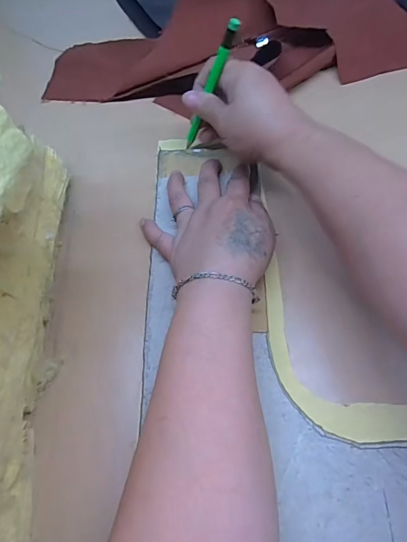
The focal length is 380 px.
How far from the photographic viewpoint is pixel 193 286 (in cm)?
24.5

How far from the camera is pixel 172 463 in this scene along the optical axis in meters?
0.19

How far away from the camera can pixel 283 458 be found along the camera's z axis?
0.24 meters

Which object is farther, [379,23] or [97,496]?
[379,23]

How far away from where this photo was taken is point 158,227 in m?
0.32

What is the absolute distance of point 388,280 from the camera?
208 mm

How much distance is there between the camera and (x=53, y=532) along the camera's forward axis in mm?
232

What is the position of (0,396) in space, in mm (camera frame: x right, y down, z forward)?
(-117, 72, 219)

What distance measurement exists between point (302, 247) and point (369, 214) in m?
0.10

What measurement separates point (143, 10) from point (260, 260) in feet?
1.28

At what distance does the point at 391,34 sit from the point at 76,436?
0.49 meters

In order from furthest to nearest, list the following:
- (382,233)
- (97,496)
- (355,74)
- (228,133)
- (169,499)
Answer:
(355,74) → (228,133) → (97,496) → (382,233) → (169,499)

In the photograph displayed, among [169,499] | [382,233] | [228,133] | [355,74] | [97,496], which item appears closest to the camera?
[169,499]

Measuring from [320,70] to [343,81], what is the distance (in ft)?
0.09

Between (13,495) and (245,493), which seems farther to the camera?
(13,495)

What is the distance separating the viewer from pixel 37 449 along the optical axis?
0.25m

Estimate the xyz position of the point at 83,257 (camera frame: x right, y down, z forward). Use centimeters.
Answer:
(-10.2, -1.2, 32.3)

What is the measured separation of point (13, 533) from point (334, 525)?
188 millimetres

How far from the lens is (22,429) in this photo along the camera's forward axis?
24.8 cm

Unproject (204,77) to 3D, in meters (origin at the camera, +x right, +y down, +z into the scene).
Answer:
(0.001, -0.158, 0.310)

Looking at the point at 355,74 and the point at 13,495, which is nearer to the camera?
the point at 13,495

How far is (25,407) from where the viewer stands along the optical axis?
0.26 meters

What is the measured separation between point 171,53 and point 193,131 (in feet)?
0.42
